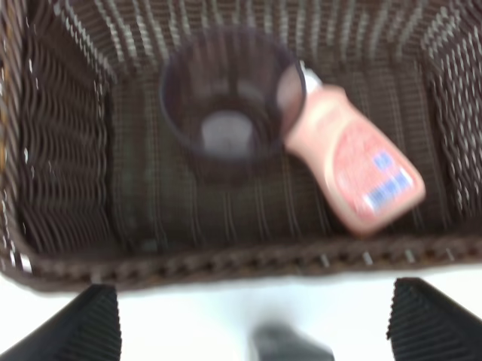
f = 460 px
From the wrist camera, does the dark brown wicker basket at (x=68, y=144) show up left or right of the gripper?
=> Going by the photo, left.
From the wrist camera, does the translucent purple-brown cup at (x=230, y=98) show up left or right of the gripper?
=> Going by the photo, left.
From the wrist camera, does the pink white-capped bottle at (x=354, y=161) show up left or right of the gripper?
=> Going by the photo, right.
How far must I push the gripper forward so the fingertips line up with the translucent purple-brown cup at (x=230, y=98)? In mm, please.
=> Looks like 212 millimeters.
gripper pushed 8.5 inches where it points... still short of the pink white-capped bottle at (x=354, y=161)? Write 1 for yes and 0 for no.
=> 0
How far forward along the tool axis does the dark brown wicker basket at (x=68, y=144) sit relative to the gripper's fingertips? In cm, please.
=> 15.4 centimeters along the approach axis.
